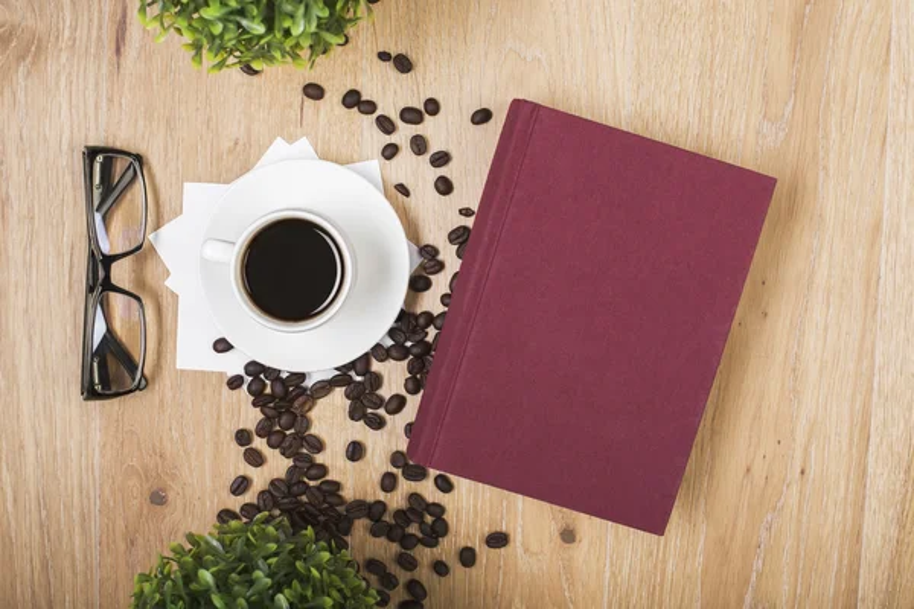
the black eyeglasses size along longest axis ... 15.0 cm
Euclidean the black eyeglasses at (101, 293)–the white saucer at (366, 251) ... 16.7 cm
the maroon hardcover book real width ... 15.2 cm
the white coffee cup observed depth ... 62.6 cm
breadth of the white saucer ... 12.0 cm
